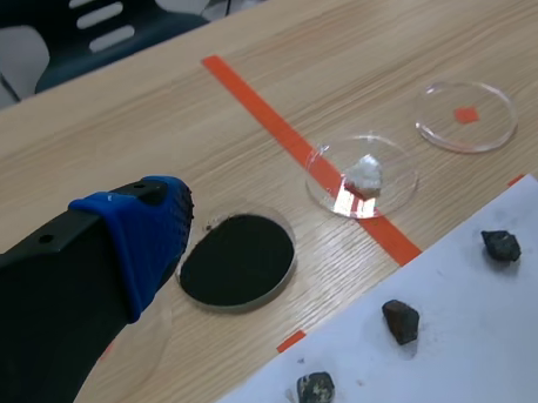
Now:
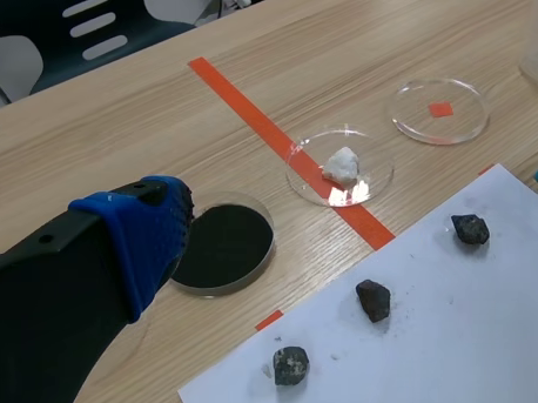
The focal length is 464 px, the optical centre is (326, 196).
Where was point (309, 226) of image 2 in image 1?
[331, 239]
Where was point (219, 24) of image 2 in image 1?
[232, 19]
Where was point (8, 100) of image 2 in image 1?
[16, 95]
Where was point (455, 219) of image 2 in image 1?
[485, 235]
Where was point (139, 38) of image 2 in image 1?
[146, 29]
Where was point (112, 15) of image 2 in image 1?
[119, 5]
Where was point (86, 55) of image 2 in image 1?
[93, 47]
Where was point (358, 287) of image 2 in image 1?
[385, 307]
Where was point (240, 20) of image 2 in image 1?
[254, 16]
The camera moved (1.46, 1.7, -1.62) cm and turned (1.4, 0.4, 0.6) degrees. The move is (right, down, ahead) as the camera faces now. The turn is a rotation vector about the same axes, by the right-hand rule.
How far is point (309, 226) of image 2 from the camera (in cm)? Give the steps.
In image 1: (331, 239)
Lens distortion: small
Corrected for the turn = (331, 239) rotated by (-1.4, -0.4, -0.6) degrees = (328, 250)
Shift in y = 250 - 226 = 24 px
Pixels from centre = 250 - 196 = 54 px
Depth = (focal length * move down - pixels from centre * move ahead) / shift = (464 * 1.7 - 54 * (-1.62)) / 24 = (788.8 - (-87.48)) / 24 = 876.28 / 24 = 36.5 cm
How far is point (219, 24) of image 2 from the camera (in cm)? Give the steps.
In image 1: (232, 19)
Lens distortion: small
Corrected for the turn = (232, 19) rotated by (-1.4, -0.4, -0.6) degrees = (228, 33)
Shift in x = 228 - 219 = 9 px, too small to triangulate
Depth by eye ≈ 56.5 cm
